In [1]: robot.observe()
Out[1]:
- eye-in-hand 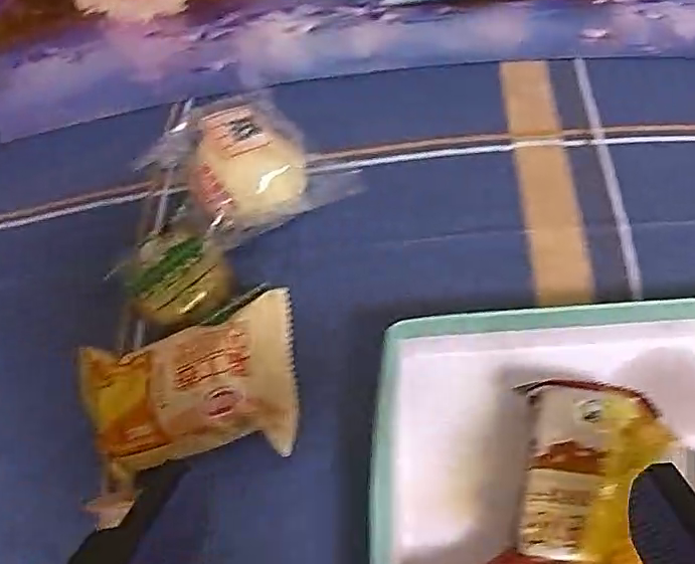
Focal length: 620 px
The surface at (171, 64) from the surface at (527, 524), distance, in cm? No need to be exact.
distance from the surface at (171, 64) to the surface at (527, 524) is roughly 32 centimetres
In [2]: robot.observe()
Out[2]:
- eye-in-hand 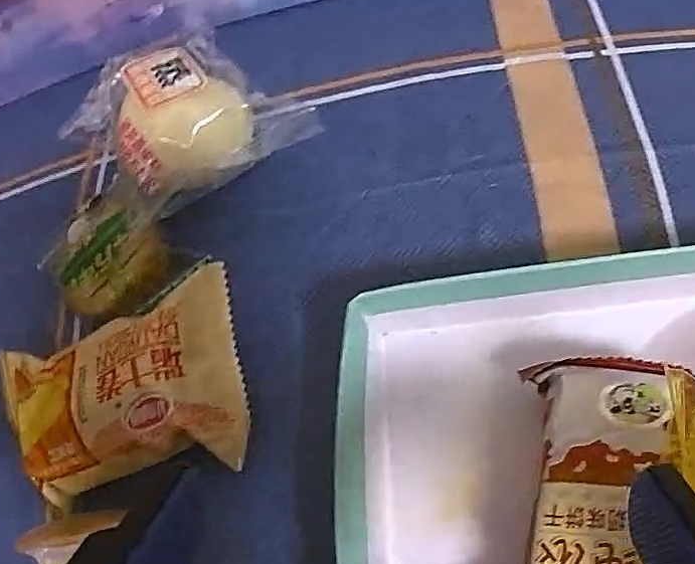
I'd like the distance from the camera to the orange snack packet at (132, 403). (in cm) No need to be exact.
The depth of the orange snack packet at (132, 403) is 18 centimetres.
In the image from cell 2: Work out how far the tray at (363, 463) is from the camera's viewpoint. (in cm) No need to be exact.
The depth of the tray at (363, 463) is 18 centimetres.
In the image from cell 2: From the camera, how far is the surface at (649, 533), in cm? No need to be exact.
Measured from the camera, the surface at (649, 533) is 9 centimetres away.
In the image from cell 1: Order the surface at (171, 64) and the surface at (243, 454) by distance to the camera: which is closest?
The surface at (171, 64) and the surface at (243, 454) differ in depth, and the closer of them is the surface at (243, 454).
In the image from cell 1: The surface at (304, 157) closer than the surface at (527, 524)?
No
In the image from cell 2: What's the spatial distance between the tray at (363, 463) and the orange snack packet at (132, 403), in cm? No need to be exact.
The 3D distance between the tray at (363, 463) and the orange snack packet at (132, 403) comes to 7 centimetres.
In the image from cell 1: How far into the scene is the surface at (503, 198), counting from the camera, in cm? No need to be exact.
From the look of it, the surface at (503, 198) is 29 centimetres from the camera.
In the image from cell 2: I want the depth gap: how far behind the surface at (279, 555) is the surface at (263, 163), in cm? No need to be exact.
From the camera, the surface at (263, 163) is more distant than the surface at (279, 555) by 6 centimetres.
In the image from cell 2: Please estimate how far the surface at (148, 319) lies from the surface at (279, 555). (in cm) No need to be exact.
As the crow flies, the surface at (148, 319) to the surface at (279, 555) is 9 centimetres.
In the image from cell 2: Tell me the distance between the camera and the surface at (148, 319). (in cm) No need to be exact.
From the lens, the surface at (148, 319) is about 19 centimetres away.
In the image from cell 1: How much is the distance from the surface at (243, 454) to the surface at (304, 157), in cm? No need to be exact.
The distance separating the surface at (243, 454) and the surface at (304, 157) is roughly 14 centimetres.
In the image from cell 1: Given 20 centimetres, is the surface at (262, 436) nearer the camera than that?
No
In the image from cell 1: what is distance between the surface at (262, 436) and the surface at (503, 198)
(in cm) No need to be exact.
Between the surface at (262, 436) and the surface at (503, 198), the distance is 16 centimetres.
